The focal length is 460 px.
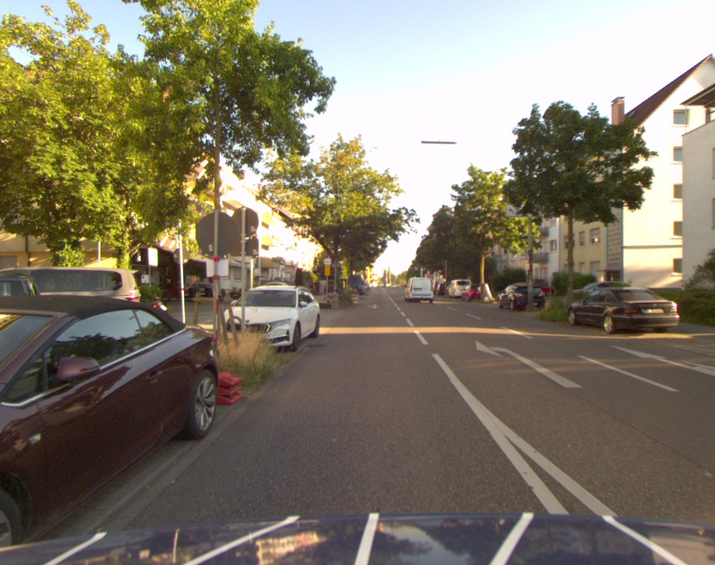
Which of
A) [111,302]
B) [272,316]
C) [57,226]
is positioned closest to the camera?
[272,316]

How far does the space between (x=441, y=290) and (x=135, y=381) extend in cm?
5237

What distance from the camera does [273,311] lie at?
410 inches

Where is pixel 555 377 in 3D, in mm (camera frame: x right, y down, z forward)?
(3350, 1606, 7537)

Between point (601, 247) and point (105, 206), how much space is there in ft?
116

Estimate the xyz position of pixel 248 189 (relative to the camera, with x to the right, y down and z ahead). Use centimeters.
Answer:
(-1155, -990, 4906)

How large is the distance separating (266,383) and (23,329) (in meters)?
4.46

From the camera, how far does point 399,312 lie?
76.3 feet

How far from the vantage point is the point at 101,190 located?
1427cm

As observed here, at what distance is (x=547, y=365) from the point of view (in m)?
8.66

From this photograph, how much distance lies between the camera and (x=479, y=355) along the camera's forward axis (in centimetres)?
979

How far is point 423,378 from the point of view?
7710mm

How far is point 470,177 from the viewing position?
34.6 metres

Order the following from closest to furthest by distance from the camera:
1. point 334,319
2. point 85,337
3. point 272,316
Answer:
point 85,337 < point 272,316 < point 334,319

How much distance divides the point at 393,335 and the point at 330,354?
3.62 metres

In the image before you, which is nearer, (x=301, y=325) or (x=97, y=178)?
(x=301, y=325)

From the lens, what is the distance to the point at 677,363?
30.3ft

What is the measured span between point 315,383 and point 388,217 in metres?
25.0

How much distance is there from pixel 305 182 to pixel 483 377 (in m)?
27.6

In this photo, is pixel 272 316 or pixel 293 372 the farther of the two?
pixel 272 316

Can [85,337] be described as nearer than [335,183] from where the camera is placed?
Yes

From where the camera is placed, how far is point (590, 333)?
580 inches

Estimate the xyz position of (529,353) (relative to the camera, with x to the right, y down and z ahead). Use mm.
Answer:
(3873, 1610, 10065)
